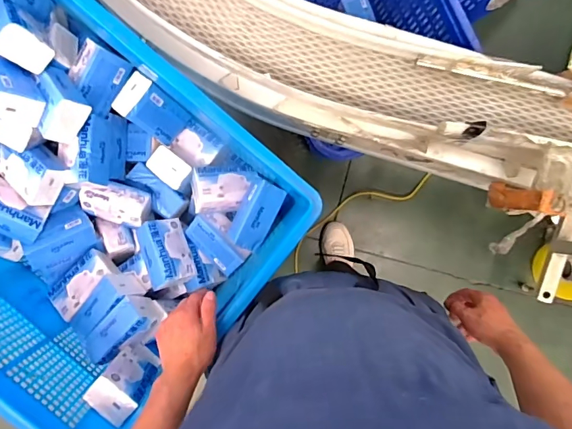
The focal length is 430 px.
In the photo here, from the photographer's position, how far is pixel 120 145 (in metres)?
0.913

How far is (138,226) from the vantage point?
912 mm

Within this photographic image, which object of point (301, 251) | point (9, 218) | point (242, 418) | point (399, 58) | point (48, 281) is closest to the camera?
point (242, 418)

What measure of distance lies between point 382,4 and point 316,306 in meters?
1.221

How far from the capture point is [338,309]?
19.15 inches

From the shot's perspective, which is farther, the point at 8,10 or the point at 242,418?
the point at 8,10

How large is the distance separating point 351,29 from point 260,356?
0.523 metres

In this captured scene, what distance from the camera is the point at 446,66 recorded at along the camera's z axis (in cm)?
65.8

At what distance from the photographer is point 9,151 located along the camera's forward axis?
0.800 m

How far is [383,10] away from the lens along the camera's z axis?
1.416m

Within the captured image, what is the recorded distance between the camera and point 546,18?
1.454 meters

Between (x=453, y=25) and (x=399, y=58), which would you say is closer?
(x=399, y=58)

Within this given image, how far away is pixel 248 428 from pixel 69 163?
69.6 cm

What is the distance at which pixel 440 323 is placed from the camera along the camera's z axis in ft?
1.839

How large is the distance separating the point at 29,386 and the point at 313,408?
568 mm

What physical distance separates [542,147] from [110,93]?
757 millimetres

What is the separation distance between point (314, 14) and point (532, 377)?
23.29 inches

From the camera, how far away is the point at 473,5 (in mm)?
1331

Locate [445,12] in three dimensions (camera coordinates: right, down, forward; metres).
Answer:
(0.412, -0.525, 1.151)

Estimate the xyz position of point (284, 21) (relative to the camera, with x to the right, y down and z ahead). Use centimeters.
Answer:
(-0.3, -30.8, 69.0)

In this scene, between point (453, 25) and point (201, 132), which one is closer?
point (201, 132)

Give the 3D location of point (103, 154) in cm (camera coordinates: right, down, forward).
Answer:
(-37.5, -12.3, 85.8)

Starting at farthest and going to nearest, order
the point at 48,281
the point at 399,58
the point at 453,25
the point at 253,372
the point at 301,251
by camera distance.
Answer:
the point at 301,251
the point at 453,25
the point at 48,281
the point at 399,58
the point at 253,372
